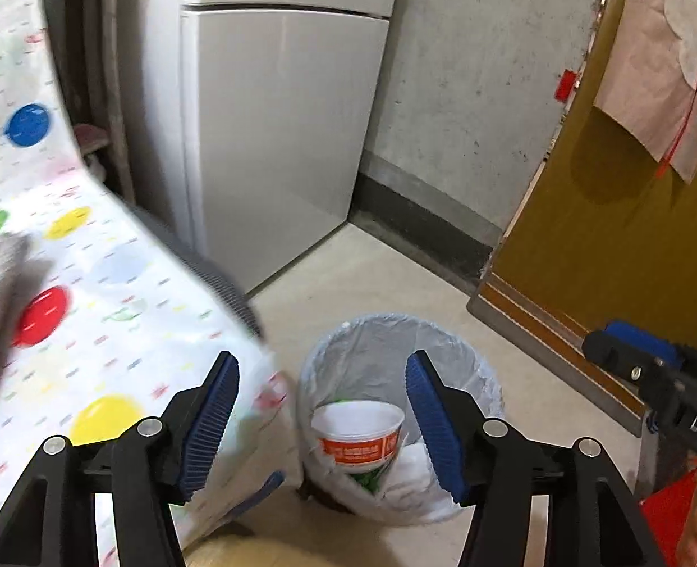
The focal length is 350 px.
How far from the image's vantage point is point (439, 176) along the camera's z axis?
86.7cm

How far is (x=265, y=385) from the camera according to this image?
0.17 meters

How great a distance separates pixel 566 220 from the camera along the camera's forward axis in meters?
0.68

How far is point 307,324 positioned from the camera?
0.76m

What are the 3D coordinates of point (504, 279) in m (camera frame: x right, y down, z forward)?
(0.434, -0.008, 0.891)

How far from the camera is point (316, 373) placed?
39.8 centimetres

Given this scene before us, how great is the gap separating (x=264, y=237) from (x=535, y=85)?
0.69 m

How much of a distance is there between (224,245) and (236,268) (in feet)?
0.27

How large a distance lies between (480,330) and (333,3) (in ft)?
2.66

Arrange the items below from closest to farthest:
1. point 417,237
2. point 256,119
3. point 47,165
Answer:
point 47,165, point 256,119, point 417,237

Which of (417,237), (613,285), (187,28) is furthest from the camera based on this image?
(417,237)

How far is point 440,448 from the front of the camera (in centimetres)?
8.2

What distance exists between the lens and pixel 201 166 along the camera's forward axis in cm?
44.7

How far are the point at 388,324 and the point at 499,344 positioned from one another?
513 millimetres

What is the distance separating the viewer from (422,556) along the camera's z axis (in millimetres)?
463

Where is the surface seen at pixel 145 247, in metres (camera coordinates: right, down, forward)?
(-0.133, -0.023, 0.198)

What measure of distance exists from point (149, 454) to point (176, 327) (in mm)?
117

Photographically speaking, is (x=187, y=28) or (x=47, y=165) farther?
(x=187, y=28)

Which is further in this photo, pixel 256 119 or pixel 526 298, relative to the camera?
pixel 526 298

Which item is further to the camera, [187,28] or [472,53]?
[472,53]

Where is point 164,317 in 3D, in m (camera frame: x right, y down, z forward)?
(-0.099, 0.019, 0.168)

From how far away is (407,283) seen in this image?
0.92 meters

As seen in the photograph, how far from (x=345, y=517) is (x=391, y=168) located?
85.2cm
